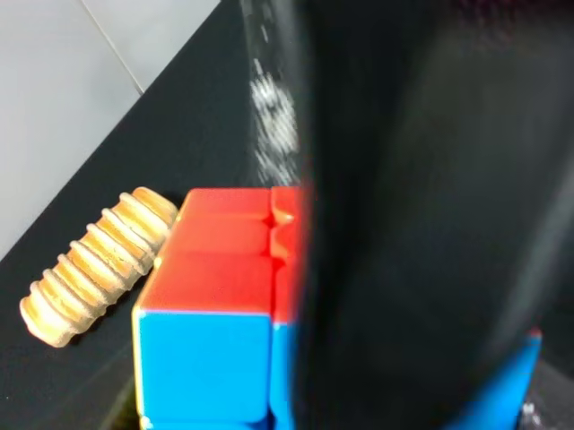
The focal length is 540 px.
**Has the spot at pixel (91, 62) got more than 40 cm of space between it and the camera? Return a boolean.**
true

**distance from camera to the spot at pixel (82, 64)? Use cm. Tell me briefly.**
Somewhere near 50.3 cm.

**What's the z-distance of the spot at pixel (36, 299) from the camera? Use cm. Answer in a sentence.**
It's roughly 39.5 cm from the lens.

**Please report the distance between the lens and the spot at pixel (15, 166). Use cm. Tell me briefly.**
Close to 49.6 cm.

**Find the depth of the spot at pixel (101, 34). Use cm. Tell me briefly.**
50.5 cm, roughly.

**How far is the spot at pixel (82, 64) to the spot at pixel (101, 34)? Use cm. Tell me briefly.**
approx 3.3 cm

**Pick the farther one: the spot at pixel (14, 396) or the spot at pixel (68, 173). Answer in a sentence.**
It would be the spot at pixel (68, 173).

